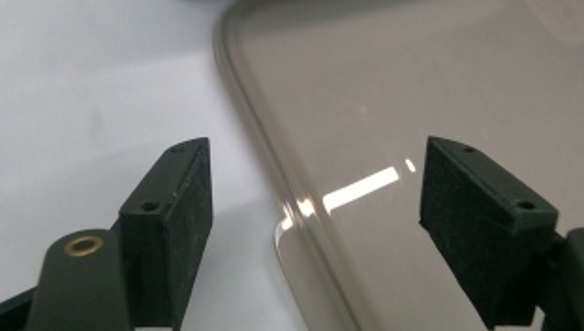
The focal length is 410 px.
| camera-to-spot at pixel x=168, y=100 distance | 14.4 cm |
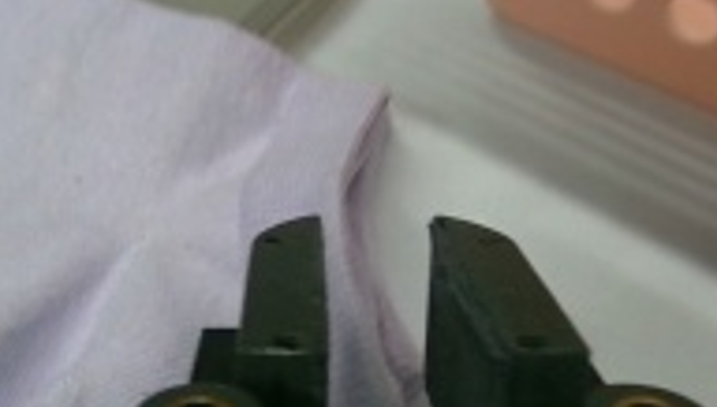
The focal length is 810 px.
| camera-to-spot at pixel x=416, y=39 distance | 17.0 cm |
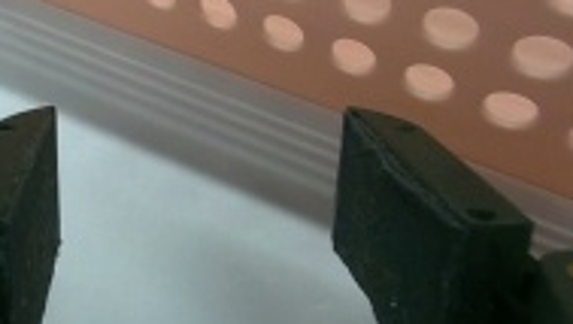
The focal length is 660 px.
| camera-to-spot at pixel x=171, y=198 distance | 14.0 cm |
